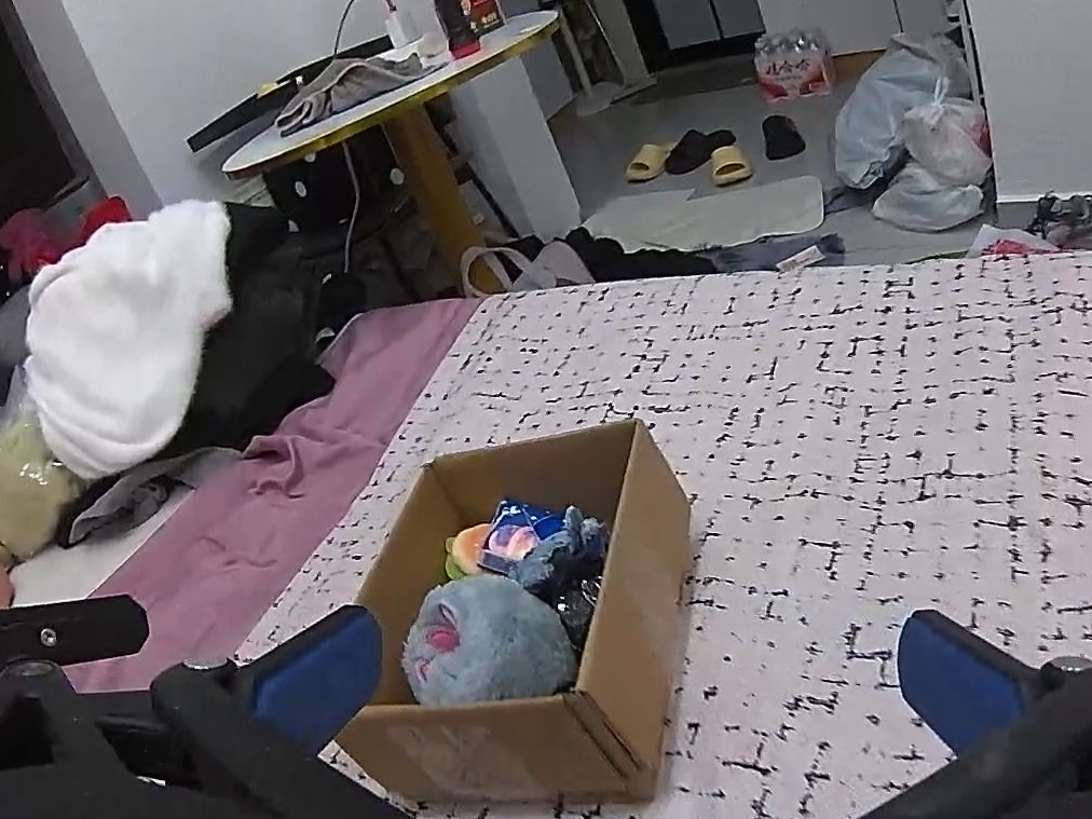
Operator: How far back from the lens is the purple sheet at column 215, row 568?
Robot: 679 millimetres.
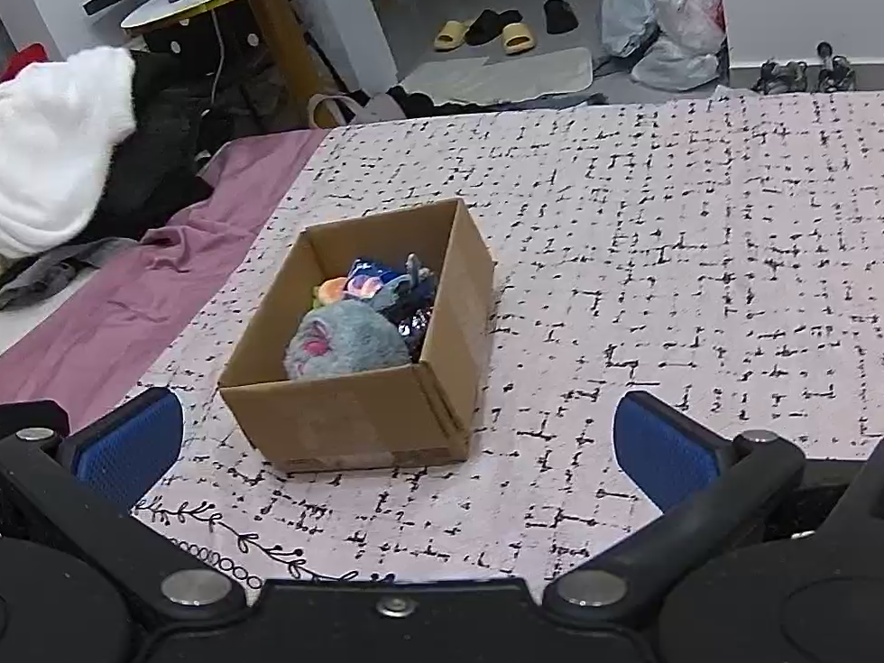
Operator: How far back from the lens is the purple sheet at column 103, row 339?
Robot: 749 millimetres.
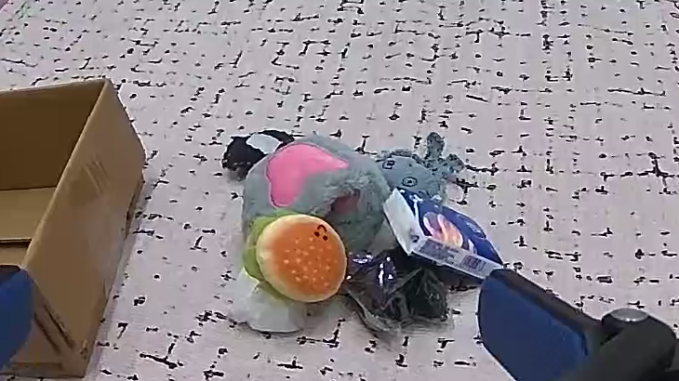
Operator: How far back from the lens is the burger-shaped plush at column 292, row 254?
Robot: 382 millimetres.
